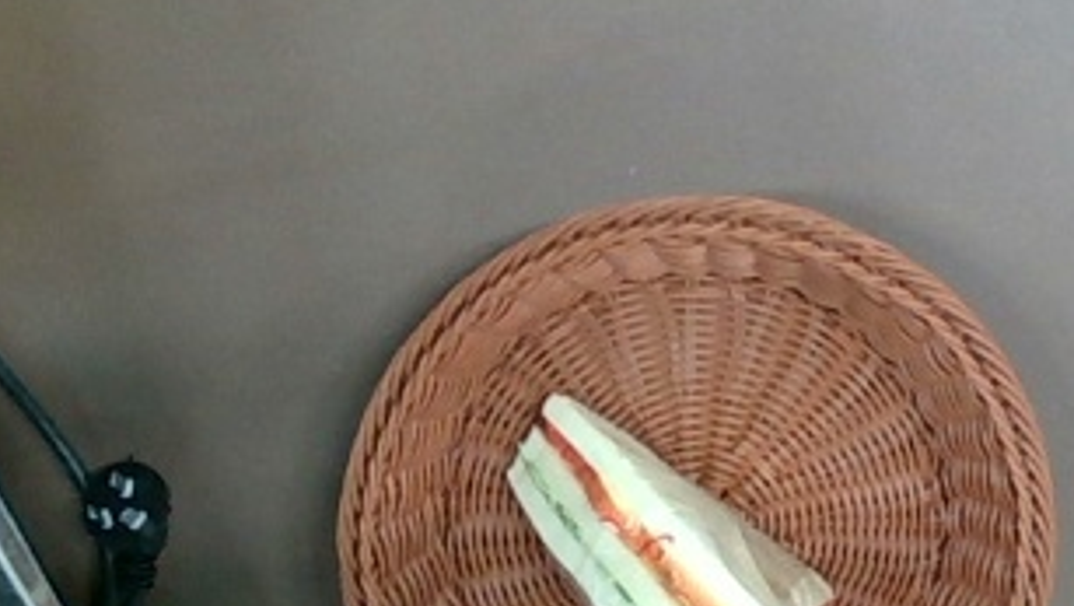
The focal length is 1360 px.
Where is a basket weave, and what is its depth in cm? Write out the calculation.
Pixel: (767, 345)
Endpoints: (341, 534), (1054, 534)
Size in pixels = 1054 − 341 = 713 px
Real size ≈ 29.1 cm
Depth = focal length × real size / size in pixels = 1360 × 29.1 / 713 = 55.5 cm
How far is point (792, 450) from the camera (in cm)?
58.7
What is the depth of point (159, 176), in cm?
57.2
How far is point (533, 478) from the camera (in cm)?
56.1
